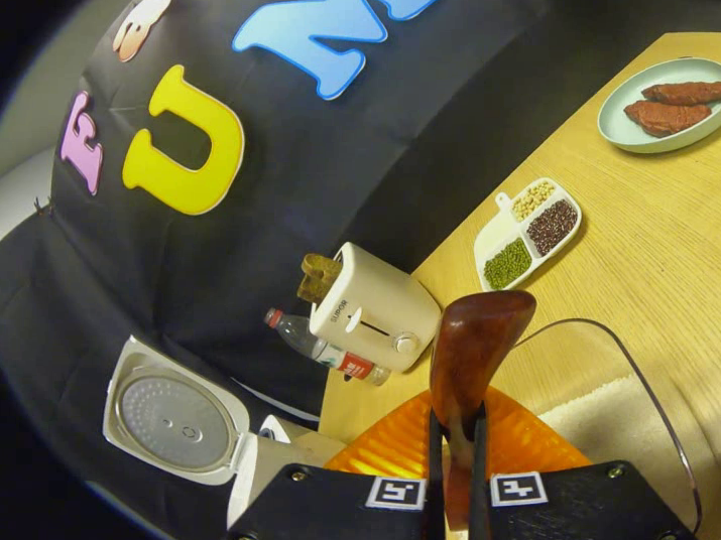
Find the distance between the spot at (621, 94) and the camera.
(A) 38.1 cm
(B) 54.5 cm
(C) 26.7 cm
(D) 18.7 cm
C
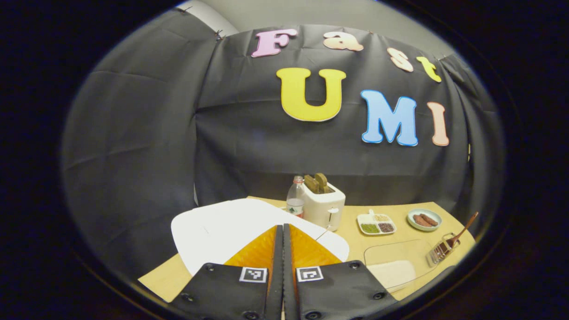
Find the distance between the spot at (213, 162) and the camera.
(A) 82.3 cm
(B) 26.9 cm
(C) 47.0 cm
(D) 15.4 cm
A
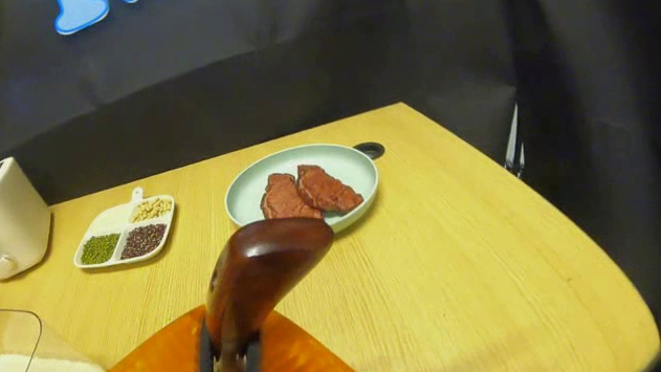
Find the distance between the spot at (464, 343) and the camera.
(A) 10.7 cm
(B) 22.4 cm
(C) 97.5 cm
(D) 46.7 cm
B
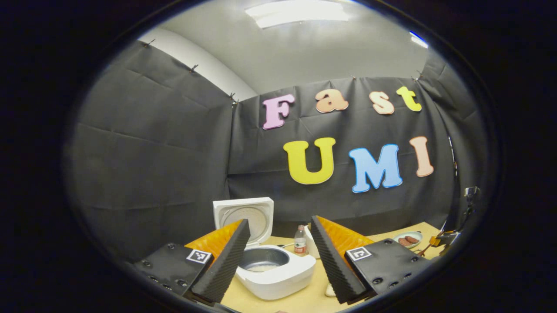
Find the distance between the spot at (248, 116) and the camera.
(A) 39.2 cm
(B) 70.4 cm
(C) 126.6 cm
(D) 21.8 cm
C
